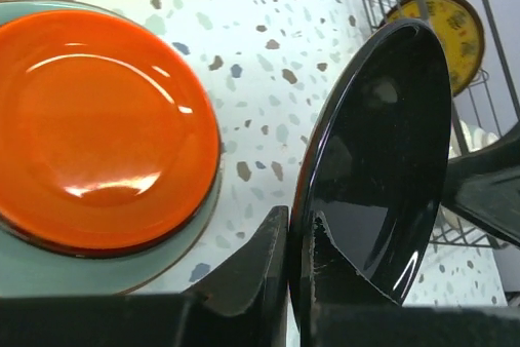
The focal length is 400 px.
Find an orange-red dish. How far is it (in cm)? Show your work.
Location: (103, 149)
Opposite edges: (103, 14), (103, 255)
Size in the image = 255 − 14 = 241 px
Real size ≈ 15.2 cm
Distance = focal length × real size ÷ size in the image = 400 × 15.2 ÷ 241 = 25.2 cm
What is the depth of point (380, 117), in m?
0.198
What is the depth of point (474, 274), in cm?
64.0
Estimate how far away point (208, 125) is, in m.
0.298
